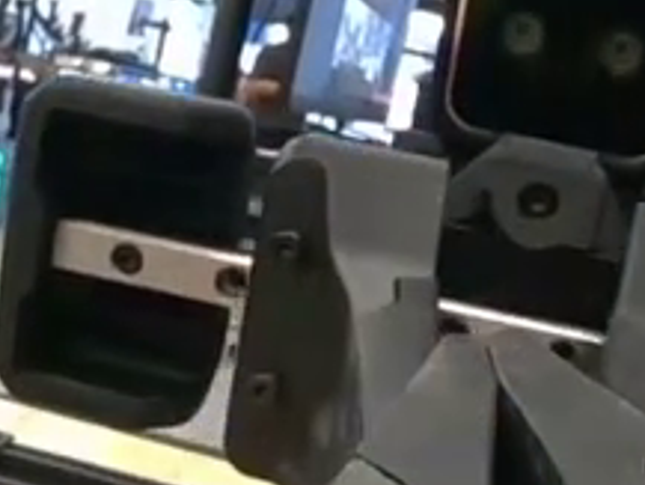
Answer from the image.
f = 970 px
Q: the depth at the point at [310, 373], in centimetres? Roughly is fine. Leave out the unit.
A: 16
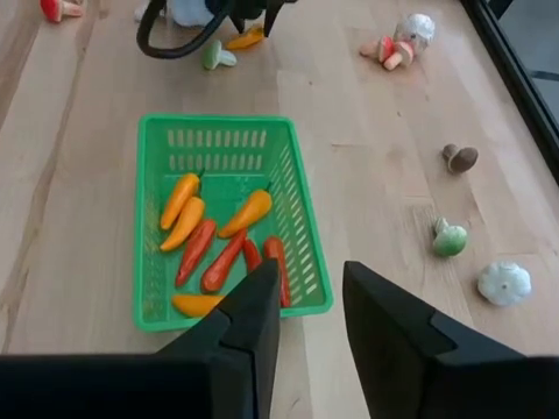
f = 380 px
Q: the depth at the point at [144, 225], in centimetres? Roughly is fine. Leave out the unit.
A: 23
